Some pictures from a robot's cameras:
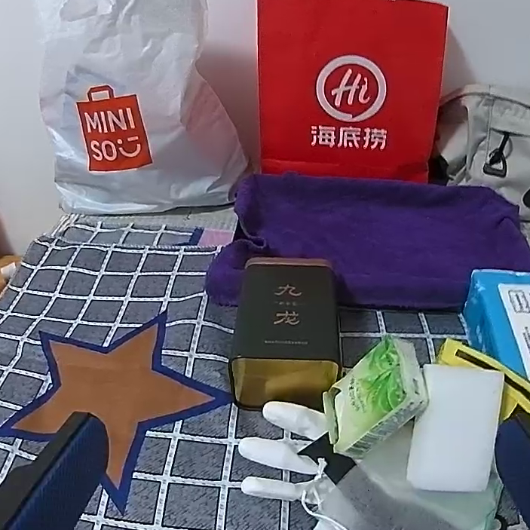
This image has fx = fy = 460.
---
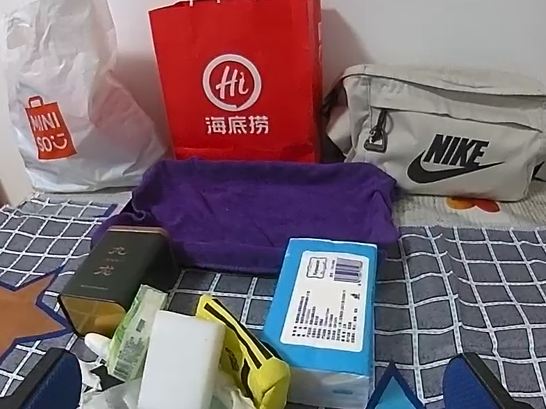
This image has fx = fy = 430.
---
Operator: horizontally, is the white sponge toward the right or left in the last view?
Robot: Left
